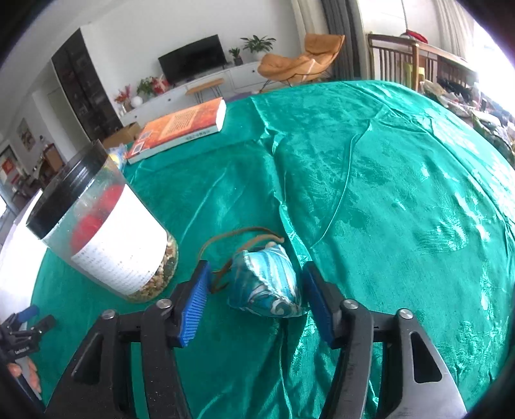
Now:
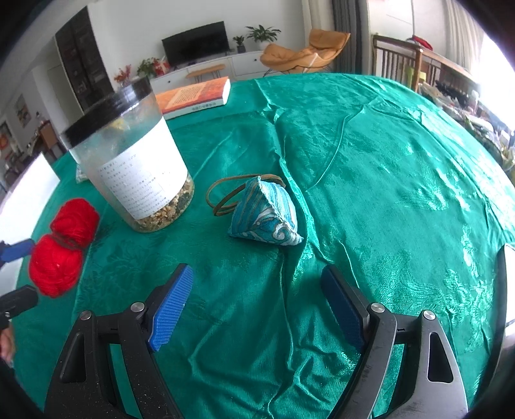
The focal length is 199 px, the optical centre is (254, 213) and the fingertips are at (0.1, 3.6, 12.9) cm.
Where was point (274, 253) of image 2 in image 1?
[274, 328]
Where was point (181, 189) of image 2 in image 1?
[164, 256]
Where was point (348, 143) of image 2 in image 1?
[357, 174]
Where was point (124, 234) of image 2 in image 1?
[119, 304]
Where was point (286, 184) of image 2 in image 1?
[286, 241]
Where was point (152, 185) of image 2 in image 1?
[131, 263]
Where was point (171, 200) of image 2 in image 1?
[156, 271]
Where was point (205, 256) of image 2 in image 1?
[202, 328]
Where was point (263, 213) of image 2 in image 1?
[256, 291]
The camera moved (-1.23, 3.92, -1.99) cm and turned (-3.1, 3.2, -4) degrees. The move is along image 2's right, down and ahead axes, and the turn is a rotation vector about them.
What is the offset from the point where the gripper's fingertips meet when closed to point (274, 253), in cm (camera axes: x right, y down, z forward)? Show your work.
In image 1: (274, 328)
Lens distortion: too large to triangulate
Depth ≈ 13.4 cm
Right of the camera = (x − centre x) × depth ÷ focal length = (274 − 254) × 13.4 ÷ 199 = 1.3 cm
Down from the camera = (y − centre y) × depth ÷ focal length = (253 − 213) × 13.4 ÷ 199 = 2.7 cm
Offset = (right, down, depth) − fingertips = (1.3, 2.7, 13.4) − (0.1, 3.6, 12.9) = (1.2, -0.9, 0.5) cm
Between the fingers? maybe
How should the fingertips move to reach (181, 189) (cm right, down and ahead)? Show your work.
In image 1: (164, 256)
Lens distortion: too large to triangulate
Depth ≈ 16.6 cm
Right of the camera ≈ -6.4 cm
Down from the camera ≈ -2.1 cm
Offset = (right, down, depth) − fingertips = (-6.4, -2.1, 16.6) − (0.1, 3.6, 12.9) = (-6.5, -5.7, 3.7) cm
Between the fingers? no
